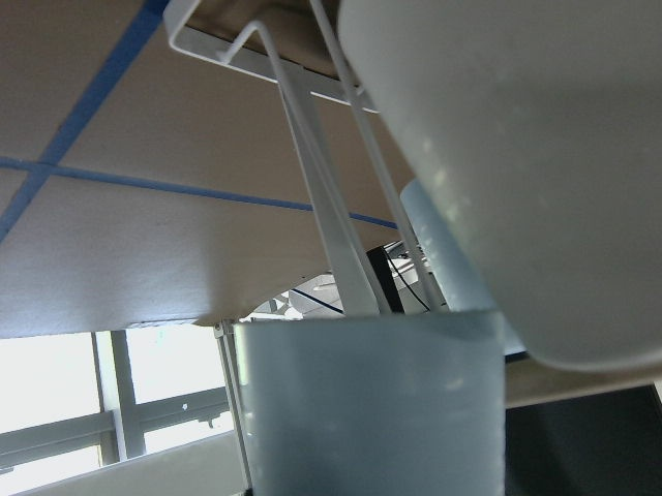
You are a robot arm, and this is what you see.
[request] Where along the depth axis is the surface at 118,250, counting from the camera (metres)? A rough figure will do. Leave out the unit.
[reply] 0.41
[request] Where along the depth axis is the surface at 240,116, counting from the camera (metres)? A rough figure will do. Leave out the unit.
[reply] 0.27
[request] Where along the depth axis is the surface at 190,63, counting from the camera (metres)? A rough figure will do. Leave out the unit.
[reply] 0.22
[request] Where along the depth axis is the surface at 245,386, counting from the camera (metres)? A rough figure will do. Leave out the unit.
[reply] 0.11
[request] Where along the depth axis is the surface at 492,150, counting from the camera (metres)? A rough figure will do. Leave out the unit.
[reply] 0.09
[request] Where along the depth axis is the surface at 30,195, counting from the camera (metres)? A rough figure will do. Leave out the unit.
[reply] 0.29
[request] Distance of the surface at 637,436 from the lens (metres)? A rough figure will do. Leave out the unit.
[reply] 0.49
